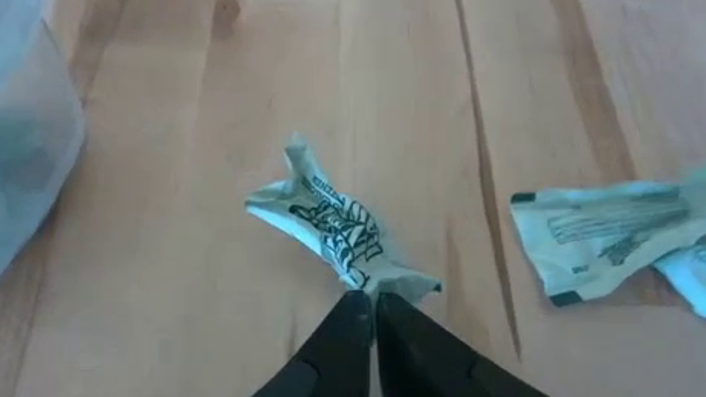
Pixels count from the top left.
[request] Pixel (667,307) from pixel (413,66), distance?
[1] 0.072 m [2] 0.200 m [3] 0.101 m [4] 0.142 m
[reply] [3]
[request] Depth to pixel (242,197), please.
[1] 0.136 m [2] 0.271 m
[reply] [1]
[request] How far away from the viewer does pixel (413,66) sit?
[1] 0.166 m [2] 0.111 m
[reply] [1]
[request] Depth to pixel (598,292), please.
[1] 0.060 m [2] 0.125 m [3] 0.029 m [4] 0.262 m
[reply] [2]
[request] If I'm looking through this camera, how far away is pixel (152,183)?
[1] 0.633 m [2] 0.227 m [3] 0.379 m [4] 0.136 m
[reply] [4]
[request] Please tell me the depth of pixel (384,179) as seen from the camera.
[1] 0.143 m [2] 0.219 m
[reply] [1]
